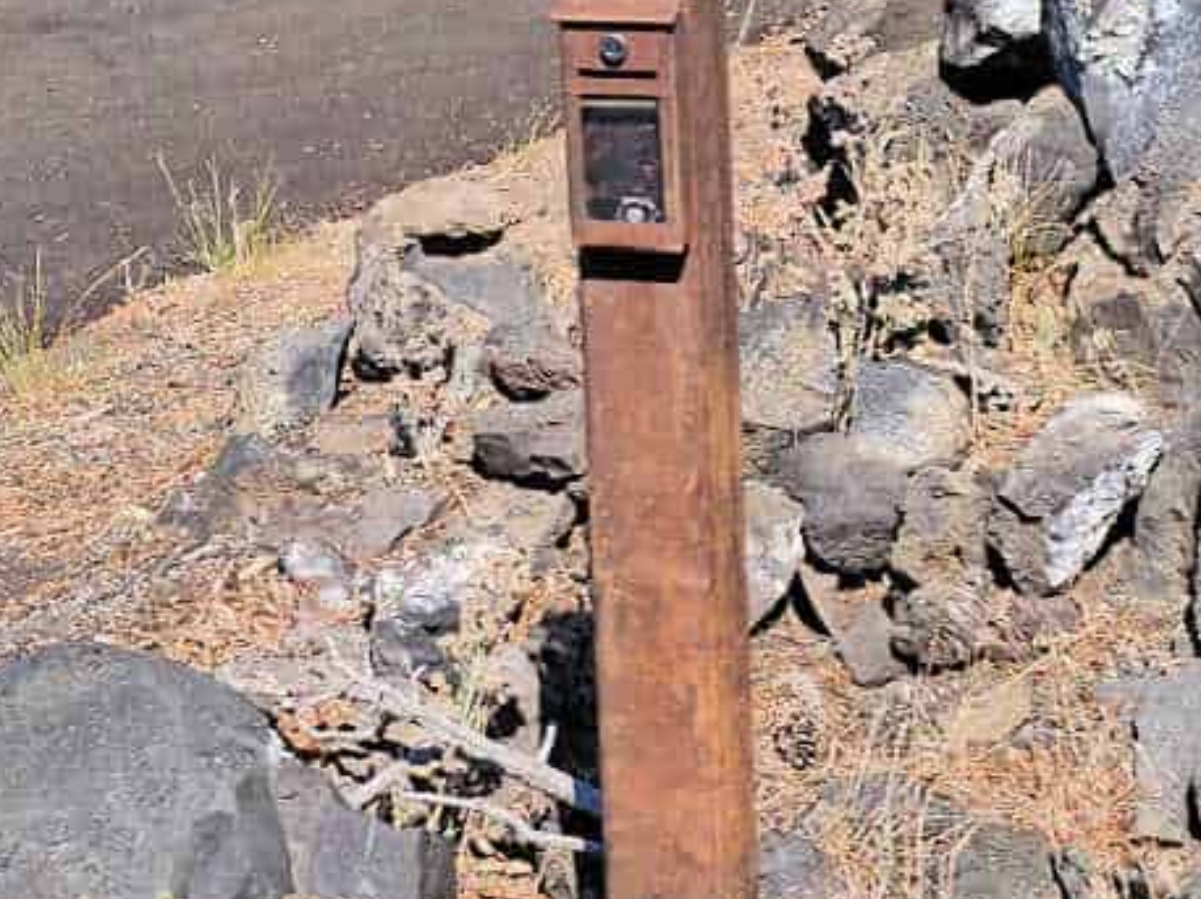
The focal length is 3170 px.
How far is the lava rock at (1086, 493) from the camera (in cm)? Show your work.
Endpoints: (1143, 403), (1004, 576)
True size ≈ 31.2 cm
Size in pixels = √((1143 − 1004)² + (576 − 403)²) = 222 px
Distance from the camera = focal length × true size / size in pixels = 3170 × 31.2 / 222 = 445.5 cm
